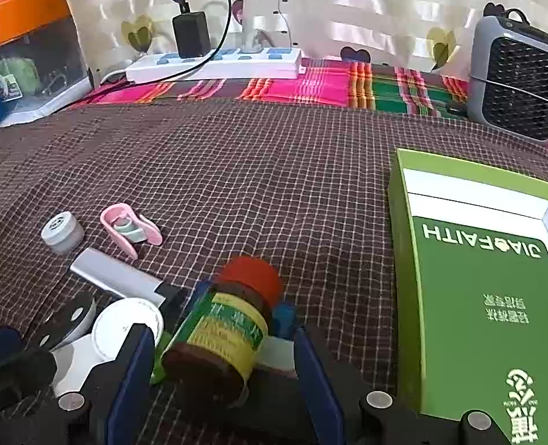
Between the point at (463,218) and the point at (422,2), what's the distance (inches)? 14.4 inches.
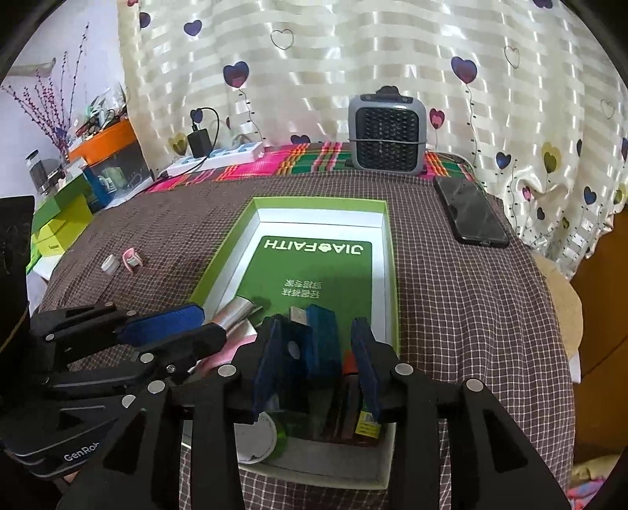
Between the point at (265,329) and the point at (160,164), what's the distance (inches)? 27.8 inches.
